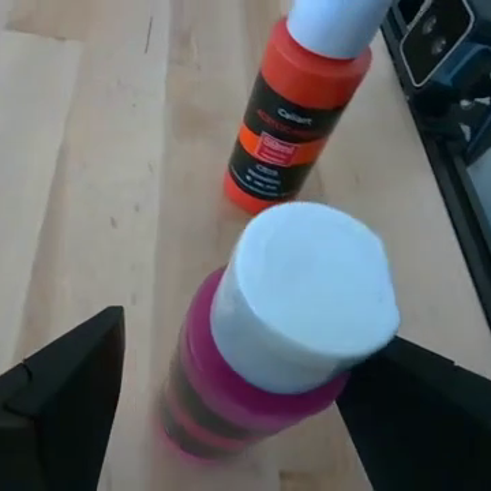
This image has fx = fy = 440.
<question>If you crop this photo from the bottom edge upward, is the pink paint bottle near (293, 313) the last of the two to be cut away, compared with the orange paint bottle near (318, 52)?</question>
<answer>No.</answer>
<question>Would the orange paint bottle near (318, 52) need a longer hook than the pink paint bottle near (293, 313) to pull it in to the camera?</question>
<answer>Yes.</answer>
<question>Would the pink paint bottle near (293, 313) need a longer hook than the orange paint bottle near (318, 52) to pull it in to the camera?</question>
<answer>No.</answer>
